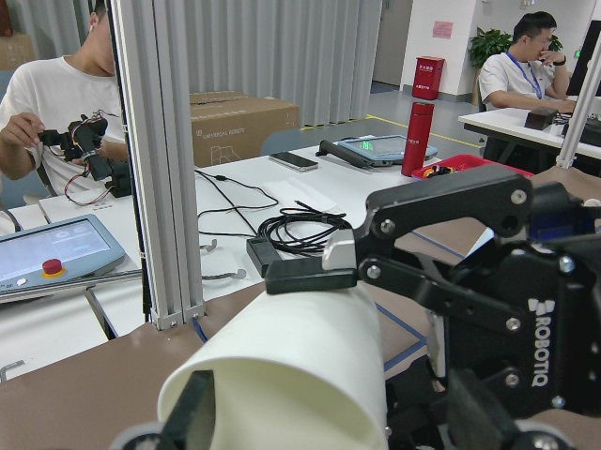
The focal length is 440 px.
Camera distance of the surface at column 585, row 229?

191 mm.

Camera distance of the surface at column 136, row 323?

701 mm.

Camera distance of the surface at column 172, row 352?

540 mm.

